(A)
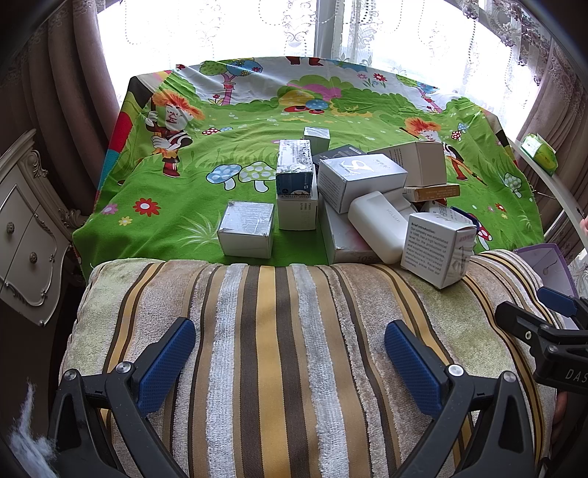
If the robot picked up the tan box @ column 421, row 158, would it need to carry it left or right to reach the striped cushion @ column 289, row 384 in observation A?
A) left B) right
A)
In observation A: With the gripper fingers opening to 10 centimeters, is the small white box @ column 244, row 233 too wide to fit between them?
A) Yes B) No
B)
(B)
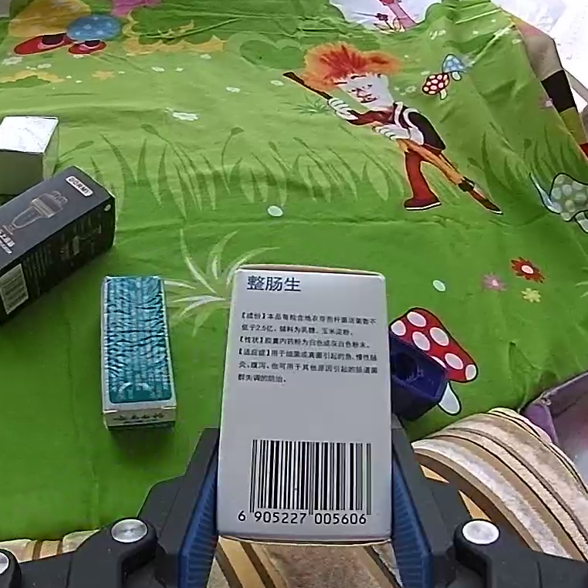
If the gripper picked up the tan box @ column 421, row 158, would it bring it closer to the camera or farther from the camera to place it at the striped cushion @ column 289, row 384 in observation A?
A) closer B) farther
A)
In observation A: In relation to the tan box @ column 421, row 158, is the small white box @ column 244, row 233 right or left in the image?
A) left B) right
A)
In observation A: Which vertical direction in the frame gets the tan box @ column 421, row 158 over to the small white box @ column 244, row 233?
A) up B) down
B)
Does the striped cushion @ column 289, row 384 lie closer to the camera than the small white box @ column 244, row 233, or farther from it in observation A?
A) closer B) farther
A)
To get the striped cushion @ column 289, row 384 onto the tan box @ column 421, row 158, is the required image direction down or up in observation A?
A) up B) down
A)
